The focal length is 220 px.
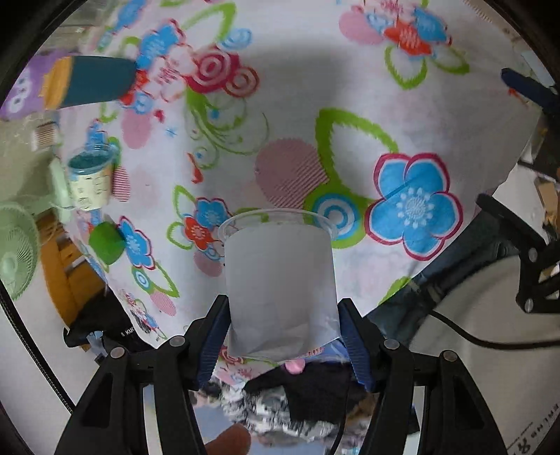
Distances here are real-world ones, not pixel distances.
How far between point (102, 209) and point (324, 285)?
0.363 meters

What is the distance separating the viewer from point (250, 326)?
0.095 meters

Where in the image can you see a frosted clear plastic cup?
(280, 276)

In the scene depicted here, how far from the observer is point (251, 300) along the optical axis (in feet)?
0.321

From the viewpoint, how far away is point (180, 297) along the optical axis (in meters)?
0.286

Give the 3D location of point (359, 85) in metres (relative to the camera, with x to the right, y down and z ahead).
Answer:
(0.056, -0.114, 0.116)

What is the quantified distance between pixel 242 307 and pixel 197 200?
0.459 ft

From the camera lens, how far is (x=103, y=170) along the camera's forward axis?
182 mm

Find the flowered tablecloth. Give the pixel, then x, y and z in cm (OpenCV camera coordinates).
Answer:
(350, 87), at (4.9, -11.3, 11.9)

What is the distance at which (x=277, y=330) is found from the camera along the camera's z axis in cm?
9.2

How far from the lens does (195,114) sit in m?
0.158

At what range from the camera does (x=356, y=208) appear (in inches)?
6.34

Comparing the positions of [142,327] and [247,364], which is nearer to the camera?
[247,364]

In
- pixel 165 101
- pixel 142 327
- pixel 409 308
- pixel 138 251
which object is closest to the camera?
pixel 165 101

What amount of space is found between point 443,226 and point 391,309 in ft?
0.911

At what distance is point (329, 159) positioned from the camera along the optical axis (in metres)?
0.150

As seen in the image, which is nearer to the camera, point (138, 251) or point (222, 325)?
point (222, 325)

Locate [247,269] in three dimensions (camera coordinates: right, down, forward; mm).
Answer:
(-17, 12, 102)

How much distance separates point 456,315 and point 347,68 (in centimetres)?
41.7
